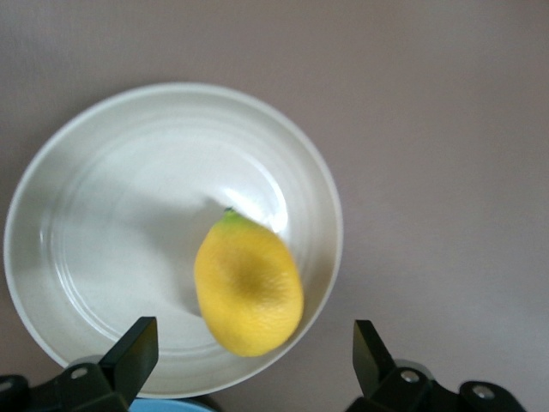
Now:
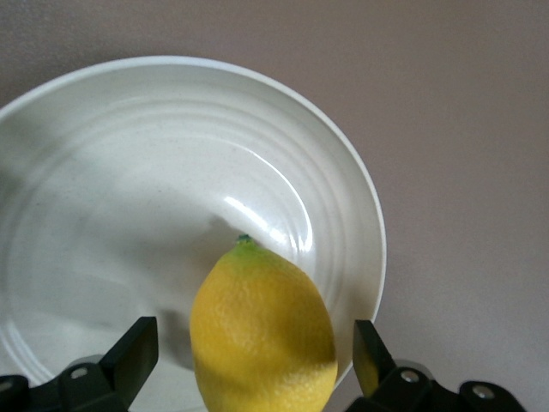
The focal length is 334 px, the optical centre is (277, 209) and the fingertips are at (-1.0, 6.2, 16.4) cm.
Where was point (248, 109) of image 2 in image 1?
[227, 117]
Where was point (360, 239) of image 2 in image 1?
[321, 210]
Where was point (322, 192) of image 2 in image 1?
[290, 175]
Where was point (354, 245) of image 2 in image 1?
[317, 214]
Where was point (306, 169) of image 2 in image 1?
[276, 158]
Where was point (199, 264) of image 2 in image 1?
[199, 232]
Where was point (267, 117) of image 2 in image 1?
[242, 121]
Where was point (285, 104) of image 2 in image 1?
[254, 112]
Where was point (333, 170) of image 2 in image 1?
[295, 158]
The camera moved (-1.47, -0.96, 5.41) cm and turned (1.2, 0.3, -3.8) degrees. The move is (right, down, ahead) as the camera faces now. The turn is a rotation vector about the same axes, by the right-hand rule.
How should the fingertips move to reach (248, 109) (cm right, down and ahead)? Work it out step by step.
Match in image 1: (227, 117)
Lens distortion: small
Without the rotation = (227, 117) rotated by (-1.2, -0.3, 3.8) degrees = (231, 121)
Shift in x = 231 - 248 = -17 px
Pixels from centre = 231 - 277 = -46 px
Depth = (focal length · move right - pixels from centre · move ahead) / shift = (334 · (-1.47) - (-46) · 5.41) / (-17) = (-490.98 - (-248.86)) / (-17) = -242.12 / (-17) = 14.2 cm
Right of the camera = (x - centre x) · depth / focal length = (248 - 277) · 14.2 / 334 = -1.2 cm
Down from the camera = (y - centre y) · depth / focal length = (109 - 209) · 14.2 / 334 = -4.3 cm
Offset = (right, down, depth) - fingertips = (-1.2, -4.3, 14.2) - (-1.0, 6.2, 16.4) = (-0.2, -10.5, -2.2) cm
Would closing now pinch that exact spot? no
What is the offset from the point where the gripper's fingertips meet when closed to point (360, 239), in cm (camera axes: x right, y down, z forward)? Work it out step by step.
Match in image 1: (321, 210)
Lens distortion: small
Without the rotation = (321, 210) rotated by (-1.2, -0.3, 3.8) degrees = (319, 220)
Shift in x = 319 - 360 = -41 px
Pixels from centre = 319 - 277 = 42 px
Depth = (focal length · move right - pixels from centre · move ahead) / shift = (334 · (-1.47) - 42 · 5.41) / (-41) = (-490.98 - 227.22) / (-41) = -718.2 / (-41) = 17.5 cm
Right of the camera = (x - centre x) · depth / focal length = (360 - 277) · 17.5 / 334 = 4.3 cm
Down from the camera = (y - centre y) · depth / focal length = (239 - 209) · 17.5 / 334 = 1.6 cm
Offset = (right, down, depth) - fingertips = (4.3, 1.6, 17.5) - (-1.0, 6.2, 16.4) = (5.3, -4.6, 1.1) cm
Would closing now pinch that exact spot? no
